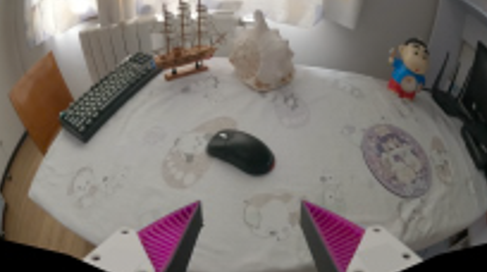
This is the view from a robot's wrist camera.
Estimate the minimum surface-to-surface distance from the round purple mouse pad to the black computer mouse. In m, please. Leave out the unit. 0.209
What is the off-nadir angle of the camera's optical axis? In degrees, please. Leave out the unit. 43
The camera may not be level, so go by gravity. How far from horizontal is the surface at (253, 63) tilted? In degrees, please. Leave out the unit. 78
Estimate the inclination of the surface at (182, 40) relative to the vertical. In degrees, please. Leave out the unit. 2
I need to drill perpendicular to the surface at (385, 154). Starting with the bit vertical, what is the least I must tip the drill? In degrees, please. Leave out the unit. 1
